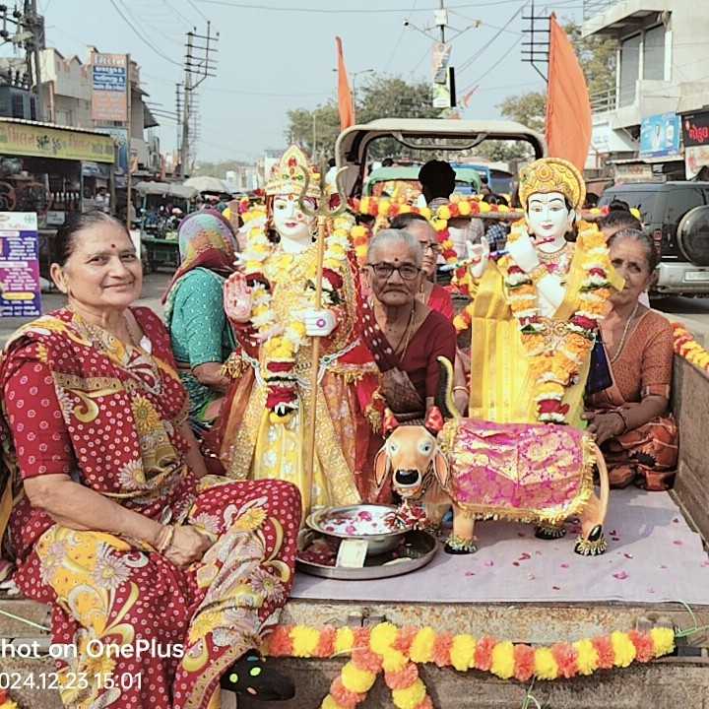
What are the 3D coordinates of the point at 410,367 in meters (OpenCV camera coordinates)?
(0.25, 0.06, 3.86)

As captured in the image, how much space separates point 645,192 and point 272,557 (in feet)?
39.3

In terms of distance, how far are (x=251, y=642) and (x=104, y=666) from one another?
41 centimetres

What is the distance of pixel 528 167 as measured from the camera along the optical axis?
11.4 ft

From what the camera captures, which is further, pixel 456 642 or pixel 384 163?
pixel 384 163

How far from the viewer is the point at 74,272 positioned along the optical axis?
9.39 ft

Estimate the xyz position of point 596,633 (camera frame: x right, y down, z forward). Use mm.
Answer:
(739, 854, 2670)

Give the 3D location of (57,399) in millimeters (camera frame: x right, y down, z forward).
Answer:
(-903, 136, 2656)

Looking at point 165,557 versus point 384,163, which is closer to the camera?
point 165,557

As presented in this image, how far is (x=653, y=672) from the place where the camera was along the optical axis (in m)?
2.61

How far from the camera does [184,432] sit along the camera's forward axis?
3.19 meters

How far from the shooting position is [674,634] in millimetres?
2605

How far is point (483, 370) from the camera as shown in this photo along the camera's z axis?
3645 mm

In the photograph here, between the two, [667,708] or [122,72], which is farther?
[122,72]

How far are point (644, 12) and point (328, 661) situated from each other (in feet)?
108

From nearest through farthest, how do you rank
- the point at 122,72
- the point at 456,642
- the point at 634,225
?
the point at 456,642
the point at 634,225
the point at 122,72

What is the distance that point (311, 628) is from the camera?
2.69 meters

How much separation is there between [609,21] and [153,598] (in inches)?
1355

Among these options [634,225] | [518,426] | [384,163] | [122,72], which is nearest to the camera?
[518,426]

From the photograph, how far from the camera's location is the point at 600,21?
1320 inches

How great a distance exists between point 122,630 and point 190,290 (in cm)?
176

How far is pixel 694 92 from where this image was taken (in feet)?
82.6

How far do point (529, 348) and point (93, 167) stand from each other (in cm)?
1975
